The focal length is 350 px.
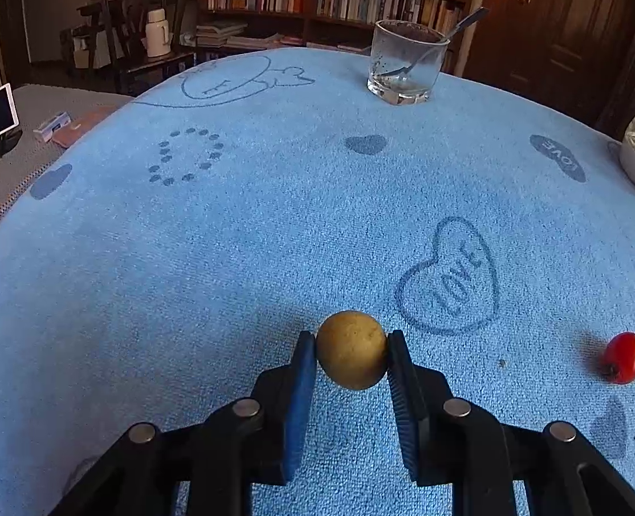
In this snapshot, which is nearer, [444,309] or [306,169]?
[444,309]

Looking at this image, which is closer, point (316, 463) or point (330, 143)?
point (316, 463)

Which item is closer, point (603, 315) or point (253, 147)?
point (603, 315)

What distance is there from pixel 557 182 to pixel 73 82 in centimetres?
347.5

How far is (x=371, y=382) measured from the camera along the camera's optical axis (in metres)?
0.112

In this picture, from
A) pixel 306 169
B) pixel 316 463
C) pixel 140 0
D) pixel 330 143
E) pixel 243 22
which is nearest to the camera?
pixel 316 463

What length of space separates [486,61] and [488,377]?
1.934 meters

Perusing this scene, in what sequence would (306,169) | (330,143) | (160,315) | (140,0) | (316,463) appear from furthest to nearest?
(140,0), (330,143), (306,169), (160,315), (316,463)

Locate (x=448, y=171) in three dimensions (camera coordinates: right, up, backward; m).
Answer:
(0.096, 0.063, -0.240)

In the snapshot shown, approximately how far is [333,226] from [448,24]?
5.609 ft

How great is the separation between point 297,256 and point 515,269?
5.00 inches

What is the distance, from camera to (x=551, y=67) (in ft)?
4.409

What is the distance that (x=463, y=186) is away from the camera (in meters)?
0.230

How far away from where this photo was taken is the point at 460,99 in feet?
1.127

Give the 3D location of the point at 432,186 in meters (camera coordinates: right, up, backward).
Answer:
(0.078, 0.048, -0.225)

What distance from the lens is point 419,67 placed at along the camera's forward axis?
0.299 metres

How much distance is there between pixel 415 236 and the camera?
0.194 meters

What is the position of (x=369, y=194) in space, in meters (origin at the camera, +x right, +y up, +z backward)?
(0.032, 0.040, -0.213)

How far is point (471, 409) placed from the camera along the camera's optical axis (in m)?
0.071

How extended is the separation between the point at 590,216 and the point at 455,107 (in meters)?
0.181

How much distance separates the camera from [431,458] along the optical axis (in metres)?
0.063

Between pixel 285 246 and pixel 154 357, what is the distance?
0.086 metres

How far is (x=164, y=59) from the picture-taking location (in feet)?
4.783
